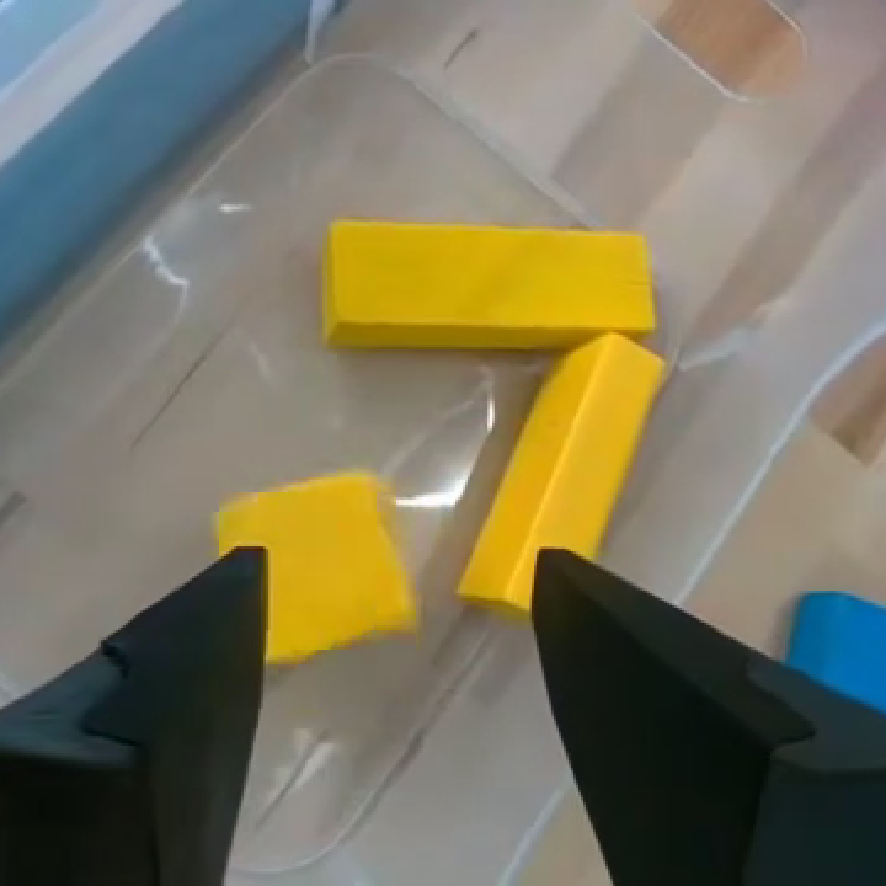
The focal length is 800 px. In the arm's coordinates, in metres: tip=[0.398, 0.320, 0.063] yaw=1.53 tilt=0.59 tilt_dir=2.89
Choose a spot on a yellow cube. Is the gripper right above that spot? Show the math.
Yellow cube: pixel (318, 572)
Spot straight below the gripper: (371, 600)
Gap right in the picture ~ -0.010 m
Gap up in the picture ~ 0.005 m
Picture right, in the arm's axes = (cos(yaw), sin(yaw)) = (cos(1.53), sin(1.53)) = (0.041, 0.999)
Picture up, in the arm's axes = (-sin(yaw), cos(yaw)) = (-0.999, 0.041)
Move = gap right * picture right + gap up * picture up = -0.010 * (0.041, 0.999) + 0.005 * (-0.999, 0.041) = (-0.005, -0.010) m
New position = tip + move = (0.398, 0.320) + (-0.005, -0.010) = (0.393, 0.310) m
Length of the move = sqrt((-0.005)**2 + (-0.010)**2) = 0.011 m
Lined up (within 0.02 m)? 0.011 < 0.02, so yes
